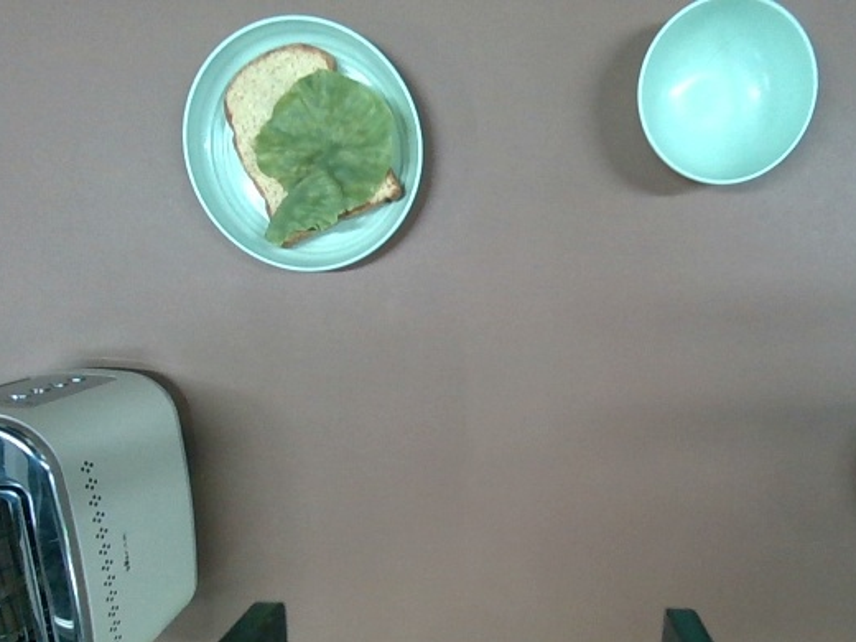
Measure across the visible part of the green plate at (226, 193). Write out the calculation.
Real size ≈ 19.8 cm
Edges: (183, 144), (422, 144)
Size in pixels = 422 - 183 = 239 px
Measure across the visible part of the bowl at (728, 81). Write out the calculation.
Real size ≈ 13.6 cm
Edges: (637, 92), (817, 92)
Size in pixels = 817 - 637 = 180 px
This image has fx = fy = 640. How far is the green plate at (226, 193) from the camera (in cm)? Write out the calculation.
Depth = focal length × real size / size in pixels = 640 × 19.8 / 239 = 53.0 cm
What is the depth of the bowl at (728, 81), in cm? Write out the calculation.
Depth = focal length × real size / size in pixels = 640 × 13.6 / 180 = 48.4 cm
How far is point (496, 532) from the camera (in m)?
0.625
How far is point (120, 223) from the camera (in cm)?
56.2
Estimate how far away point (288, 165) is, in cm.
52.0
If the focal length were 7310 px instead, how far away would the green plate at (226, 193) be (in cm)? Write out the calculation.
Depth = focal length × real size / size in pixels = 7310 × 19.8 / 239 = 605.6 cm
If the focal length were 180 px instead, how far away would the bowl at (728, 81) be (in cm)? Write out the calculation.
Depth = focal length × real size / size in pixels = 180 × 13.6 / 180 = 13.6 cm
